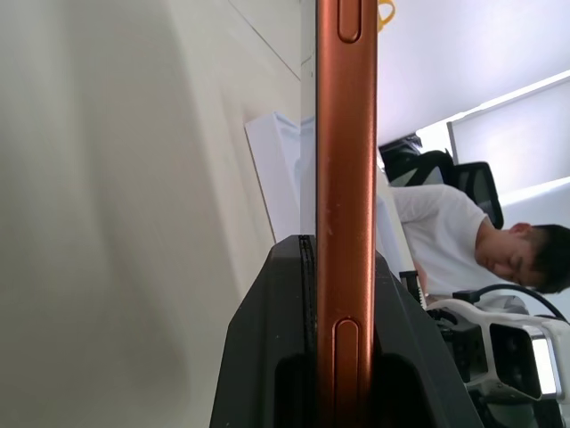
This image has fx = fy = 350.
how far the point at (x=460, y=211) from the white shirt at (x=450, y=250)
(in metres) 0.114 m.
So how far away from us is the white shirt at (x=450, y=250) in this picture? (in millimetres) 1009 mm.
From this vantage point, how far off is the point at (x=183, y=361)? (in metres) 0.116 m.
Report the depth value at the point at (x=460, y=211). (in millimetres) 994 mm.
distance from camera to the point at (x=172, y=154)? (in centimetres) 14.9 cm.
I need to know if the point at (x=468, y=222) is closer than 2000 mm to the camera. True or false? True.
